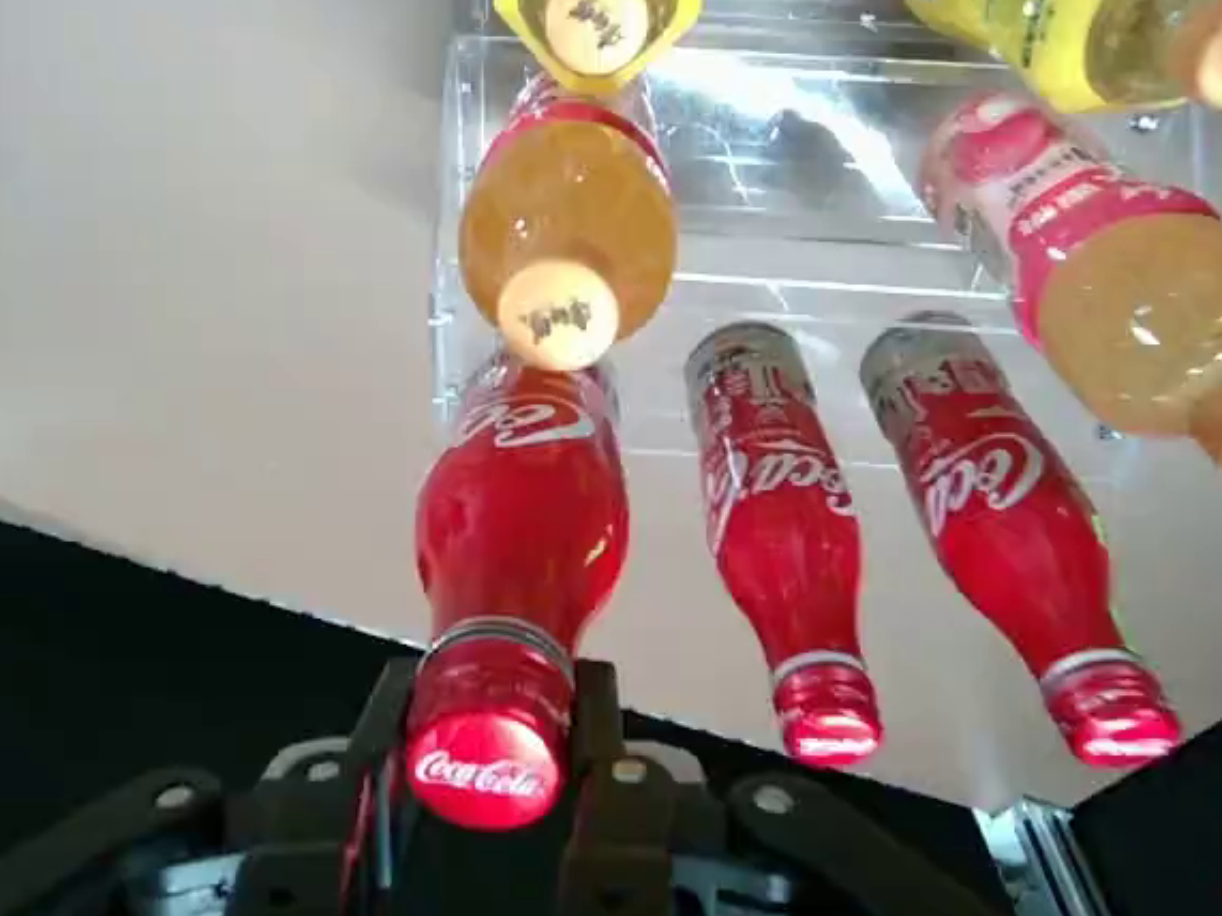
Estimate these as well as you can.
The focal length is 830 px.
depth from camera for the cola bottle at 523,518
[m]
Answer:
0.156 metres
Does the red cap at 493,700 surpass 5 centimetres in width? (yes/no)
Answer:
no
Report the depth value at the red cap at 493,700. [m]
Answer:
0.121 metres
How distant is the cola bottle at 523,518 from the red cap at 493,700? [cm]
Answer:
4.2 centimetres
